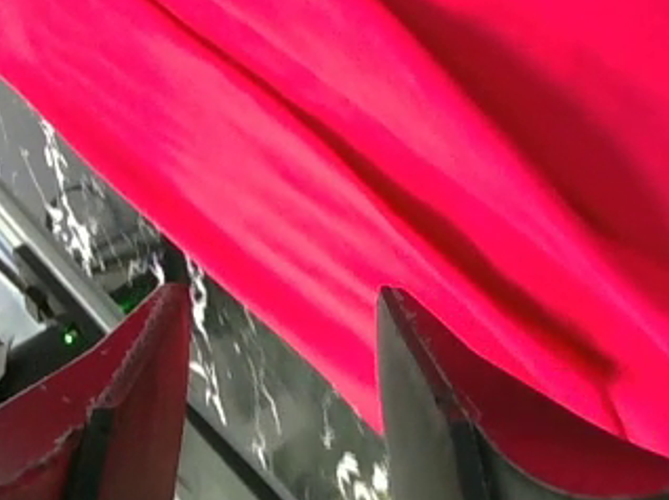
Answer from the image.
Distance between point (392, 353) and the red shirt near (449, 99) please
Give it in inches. Just about 3.1 in.
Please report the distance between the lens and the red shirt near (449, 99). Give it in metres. 0.181 m or so.
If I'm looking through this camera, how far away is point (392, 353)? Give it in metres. Depth: 0.120 m.
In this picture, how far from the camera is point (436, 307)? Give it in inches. I'd estimate 9.6 in.
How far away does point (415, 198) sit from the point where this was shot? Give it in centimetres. Close to 23.0 cm.
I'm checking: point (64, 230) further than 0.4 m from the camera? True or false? true
